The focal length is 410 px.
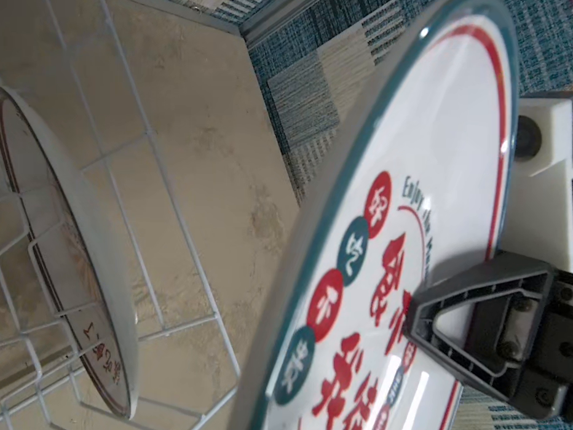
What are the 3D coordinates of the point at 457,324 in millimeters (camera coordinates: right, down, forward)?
(82, 50, 201)

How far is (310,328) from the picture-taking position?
0.10 m

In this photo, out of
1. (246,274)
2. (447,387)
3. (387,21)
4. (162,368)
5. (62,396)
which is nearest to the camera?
(447,387)

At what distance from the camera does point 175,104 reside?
531mm

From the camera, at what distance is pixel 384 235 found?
0.421 feet

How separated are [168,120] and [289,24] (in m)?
0.35

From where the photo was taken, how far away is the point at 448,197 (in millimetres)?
174

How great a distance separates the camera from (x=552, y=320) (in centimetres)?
20.7

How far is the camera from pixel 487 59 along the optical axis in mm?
142

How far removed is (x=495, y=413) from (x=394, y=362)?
62.6 cm

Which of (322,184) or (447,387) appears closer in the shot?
(322,184)

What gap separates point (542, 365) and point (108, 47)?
0.49 m

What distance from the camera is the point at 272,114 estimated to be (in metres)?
0.80

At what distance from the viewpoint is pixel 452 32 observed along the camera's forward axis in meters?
0.11

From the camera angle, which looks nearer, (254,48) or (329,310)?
(329,310)

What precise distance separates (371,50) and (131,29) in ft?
1.24

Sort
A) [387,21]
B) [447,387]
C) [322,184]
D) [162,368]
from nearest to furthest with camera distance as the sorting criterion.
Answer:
[322,184], [447,387], [162,368], [387,21]

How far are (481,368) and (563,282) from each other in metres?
0.06

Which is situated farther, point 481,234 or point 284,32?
point 284,32

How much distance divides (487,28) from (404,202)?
2.13 inches

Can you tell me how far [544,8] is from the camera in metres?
0.57

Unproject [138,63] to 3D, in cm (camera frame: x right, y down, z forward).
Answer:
(-18.0, -16.9, 49.7)

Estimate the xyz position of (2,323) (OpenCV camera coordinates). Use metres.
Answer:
(-0.213, 0.076, 0.296)
